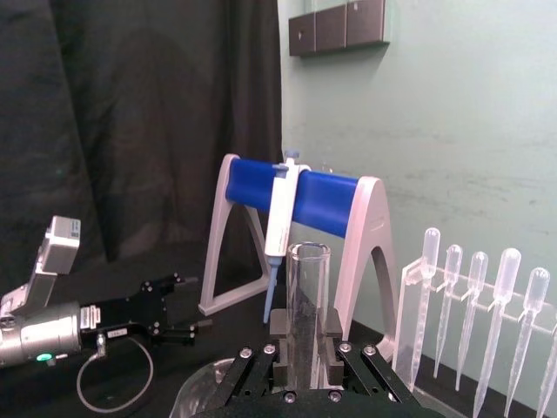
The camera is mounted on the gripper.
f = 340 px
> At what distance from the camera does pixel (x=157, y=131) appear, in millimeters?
817 millimeters
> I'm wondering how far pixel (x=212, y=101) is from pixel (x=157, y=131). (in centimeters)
16.0 centimeters
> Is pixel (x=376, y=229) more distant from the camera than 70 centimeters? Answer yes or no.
no
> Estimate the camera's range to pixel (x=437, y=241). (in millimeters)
342 millimeters
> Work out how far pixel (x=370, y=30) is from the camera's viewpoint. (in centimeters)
70.2 centimeters
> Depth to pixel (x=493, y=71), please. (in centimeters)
59.8 centimeters
